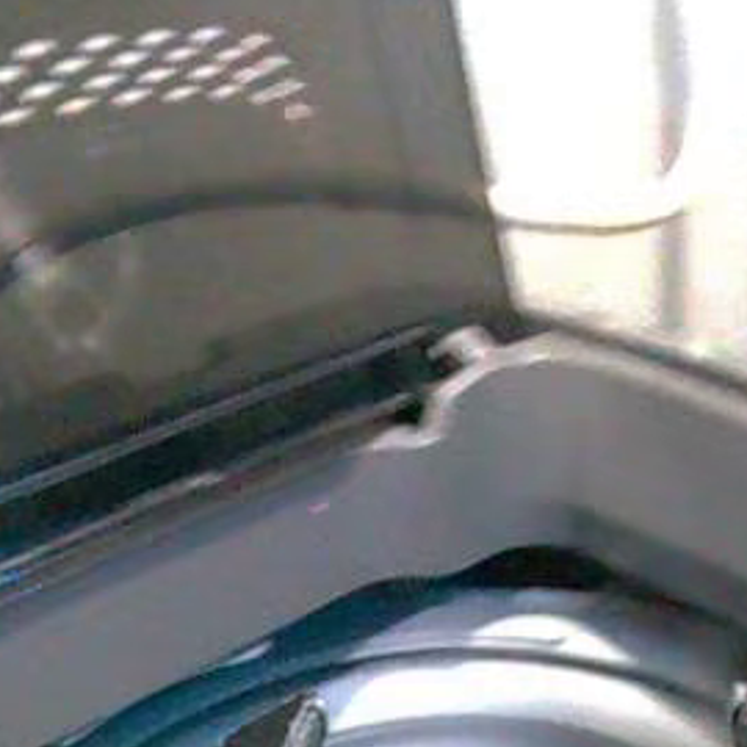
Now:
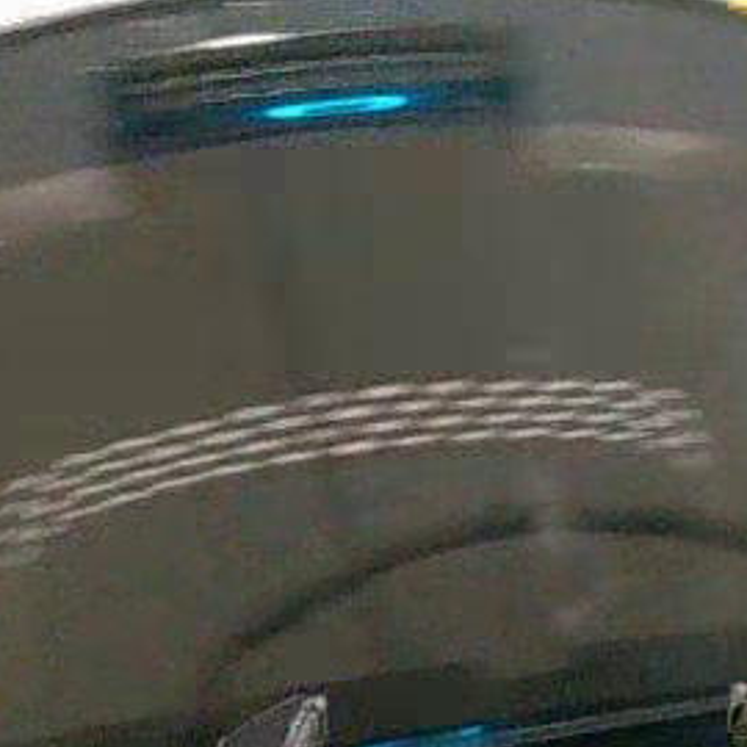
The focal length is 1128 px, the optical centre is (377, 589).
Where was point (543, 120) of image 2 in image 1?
out of view
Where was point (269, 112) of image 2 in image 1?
out of view
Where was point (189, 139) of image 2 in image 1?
out of view
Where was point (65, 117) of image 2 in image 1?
out of view
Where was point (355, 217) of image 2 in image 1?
out of view
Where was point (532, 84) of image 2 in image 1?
out of view
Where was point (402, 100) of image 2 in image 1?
out of view
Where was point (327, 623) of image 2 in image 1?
out of view
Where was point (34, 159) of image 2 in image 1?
out of view
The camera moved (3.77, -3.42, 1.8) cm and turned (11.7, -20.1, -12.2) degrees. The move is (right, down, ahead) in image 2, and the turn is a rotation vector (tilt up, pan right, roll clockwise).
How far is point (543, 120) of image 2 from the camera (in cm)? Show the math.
In image 1: out of view, so can't triangulate
Depth by eye: about 39.6 cm
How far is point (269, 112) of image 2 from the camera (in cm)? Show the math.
In image 1: out of view, so can't triangulate
Depth by eye: about 37.9 cm
